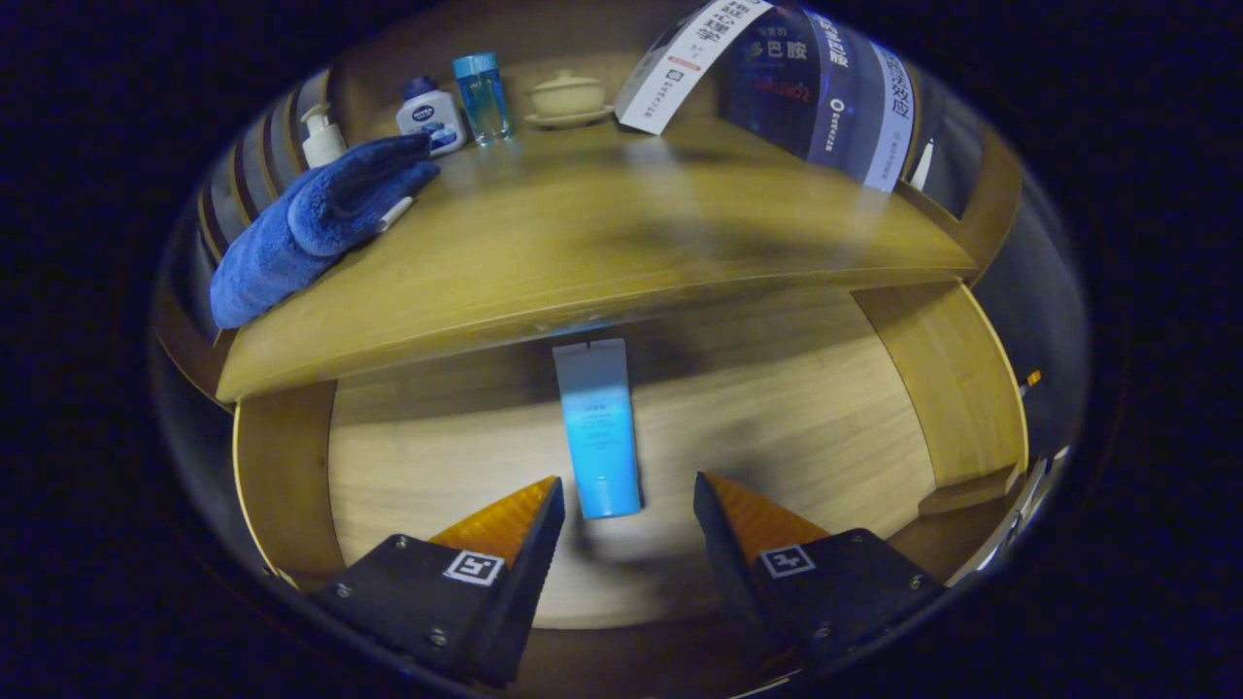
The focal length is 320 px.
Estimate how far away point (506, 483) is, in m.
0.166
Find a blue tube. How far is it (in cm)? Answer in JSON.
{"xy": [610, 493], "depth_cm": 14.6}
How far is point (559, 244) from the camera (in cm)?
10.3
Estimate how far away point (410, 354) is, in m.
0.088
